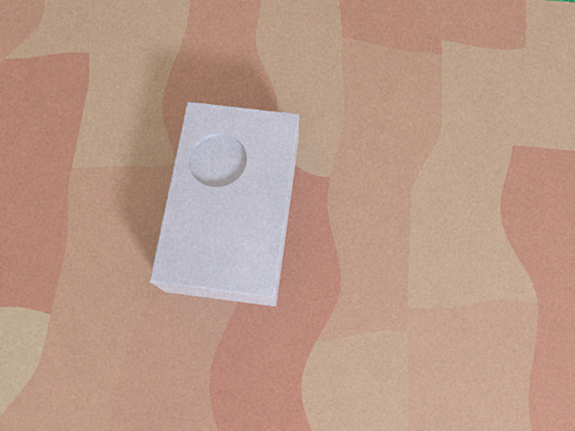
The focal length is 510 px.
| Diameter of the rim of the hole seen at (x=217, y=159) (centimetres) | 3 |
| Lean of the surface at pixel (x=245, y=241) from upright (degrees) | 90 |
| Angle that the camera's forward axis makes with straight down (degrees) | 17 |
